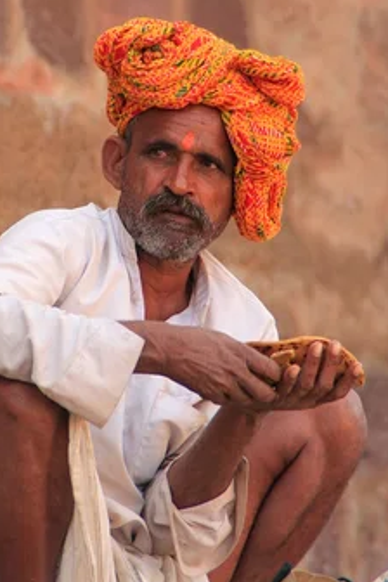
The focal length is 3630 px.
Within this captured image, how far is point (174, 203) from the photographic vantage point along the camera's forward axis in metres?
7.64

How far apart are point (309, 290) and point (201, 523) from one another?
4.61 meters

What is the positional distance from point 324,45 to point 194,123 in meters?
4.12

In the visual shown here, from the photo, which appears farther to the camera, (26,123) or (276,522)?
(26,123)

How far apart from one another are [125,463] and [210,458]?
285 millimetres

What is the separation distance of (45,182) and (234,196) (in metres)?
2.52

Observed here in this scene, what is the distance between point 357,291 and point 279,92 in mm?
4086

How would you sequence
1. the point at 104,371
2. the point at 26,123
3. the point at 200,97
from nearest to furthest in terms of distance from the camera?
the point at 104,371
the point at 200,97
the point at 26,123

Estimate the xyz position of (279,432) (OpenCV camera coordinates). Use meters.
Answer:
(0.18, 0.29, 7.55)

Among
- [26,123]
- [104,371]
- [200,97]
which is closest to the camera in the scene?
[104,371]

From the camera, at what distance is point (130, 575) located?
681 cm

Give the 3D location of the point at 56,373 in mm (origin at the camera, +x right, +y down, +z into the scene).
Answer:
(-242, 145, 6381)

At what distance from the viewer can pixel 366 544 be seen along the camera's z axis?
1192cm

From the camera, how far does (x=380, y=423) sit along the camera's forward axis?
12.0m

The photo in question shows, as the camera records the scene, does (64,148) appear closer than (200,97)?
No

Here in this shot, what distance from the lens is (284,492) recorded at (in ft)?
24.8

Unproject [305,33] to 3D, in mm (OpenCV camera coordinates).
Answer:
(362, -834, 11753)

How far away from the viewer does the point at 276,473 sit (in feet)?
24.9

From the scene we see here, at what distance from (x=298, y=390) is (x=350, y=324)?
5.20 m

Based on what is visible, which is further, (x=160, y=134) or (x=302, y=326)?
(x=302, y=326)

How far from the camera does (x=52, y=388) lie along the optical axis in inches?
251

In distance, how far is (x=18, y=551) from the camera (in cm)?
644

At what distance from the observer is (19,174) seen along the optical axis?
406 inches
